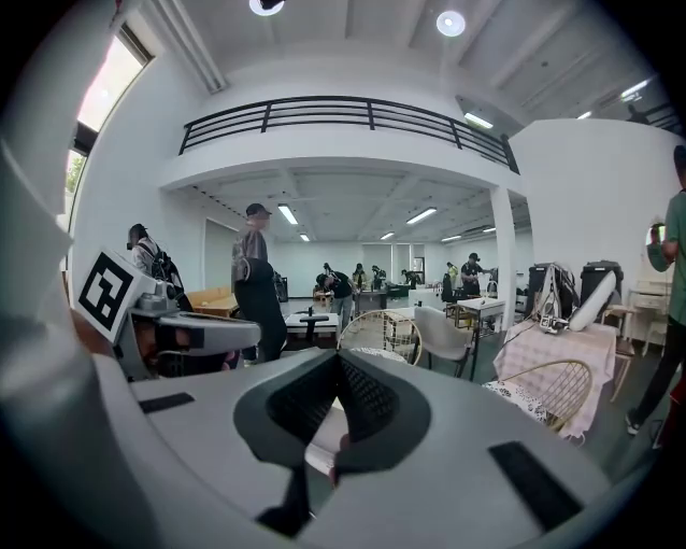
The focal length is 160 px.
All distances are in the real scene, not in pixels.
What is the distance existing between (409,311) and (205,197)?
4.24 metres

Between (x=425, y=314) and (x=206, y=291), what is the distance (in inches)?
146.51

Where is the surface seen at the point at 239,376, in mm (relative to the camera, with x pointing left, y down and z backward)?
(50, 49, -63)

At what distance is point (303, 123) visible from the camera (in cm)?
175.7

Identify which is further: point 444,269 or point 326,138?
point 444,269

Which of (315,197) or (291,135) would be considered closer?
(291,135)

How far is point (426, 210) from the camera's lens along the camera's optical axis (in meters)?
3.17

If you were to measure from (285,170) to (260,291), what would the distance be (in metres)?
1.78

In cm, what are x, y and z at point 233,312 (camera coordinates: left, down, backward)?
(221.9, 78.3, -291.4)

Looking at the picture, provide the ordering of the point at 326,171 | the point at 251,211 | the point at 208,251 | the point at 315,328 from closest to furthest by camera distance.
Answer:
the point at 251,211 < the point at 315,328 < the point at 326,171 < the point at 208,251

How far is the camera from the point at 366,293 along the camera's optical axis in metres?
4.18

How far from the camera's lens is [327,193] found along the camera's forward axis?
3.13 metres

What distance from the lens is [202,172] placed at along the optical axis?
1.50 metres

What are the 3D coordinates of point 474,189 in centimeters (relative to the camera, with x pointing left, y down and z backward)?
(-273.5, -174.5, -260.5)

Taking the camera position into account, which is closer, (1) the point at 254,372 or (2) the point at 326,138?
(1) the point at 254,372

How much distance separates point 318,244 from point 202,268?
339.5cm

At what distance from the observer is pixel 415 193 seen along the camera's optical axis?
3072mm

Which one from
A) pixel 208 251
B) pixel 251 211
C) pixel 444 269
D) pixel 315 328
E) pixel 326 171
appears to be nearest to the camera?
pixel 251 211

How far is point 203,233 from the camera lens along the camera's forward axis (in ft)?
8.84

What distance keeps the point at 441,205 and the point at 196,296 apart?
18.365 ft

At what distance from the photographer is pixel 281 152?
5.157 feet

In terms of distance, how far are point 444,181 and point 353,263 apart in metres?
3.57

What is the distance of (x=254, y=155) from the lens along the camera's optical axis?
1.54 metres
